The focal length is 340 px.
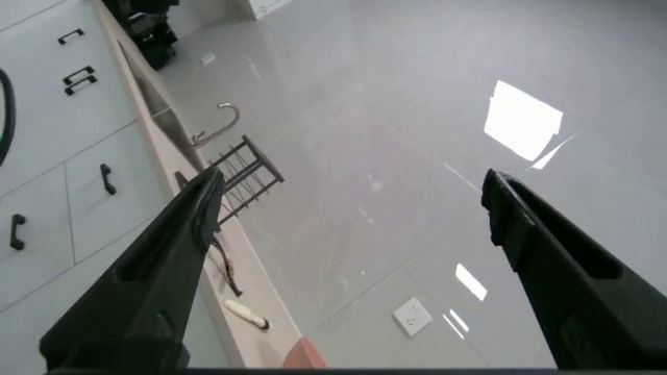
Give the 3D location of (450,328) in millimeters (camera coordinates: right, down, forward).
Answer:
(353, 411, 997)

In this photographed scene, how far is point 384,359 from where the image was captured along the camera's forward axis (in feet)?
3.259

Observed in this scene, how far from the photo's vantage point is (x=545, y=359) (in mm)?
908

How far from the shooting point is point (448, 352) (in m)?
0.963

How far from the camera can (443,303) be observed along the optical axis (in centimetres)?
104.0

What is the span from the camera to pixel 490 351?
93.8cm

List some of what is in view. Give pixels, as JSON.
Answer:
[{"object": "drawers", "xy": [63, 115]}, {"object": "white knife", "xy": [245, 310]}, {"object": "tap", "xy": [224, 129]}]

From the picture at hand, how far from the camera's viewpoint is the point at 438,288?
42.19 inches

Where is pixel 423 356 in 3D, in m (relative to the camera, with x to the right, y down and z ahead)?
(0.266, 0.481, 0.972)

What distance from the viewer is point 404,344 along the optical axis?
1005 millimetres

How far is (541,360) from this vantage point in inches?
35.62
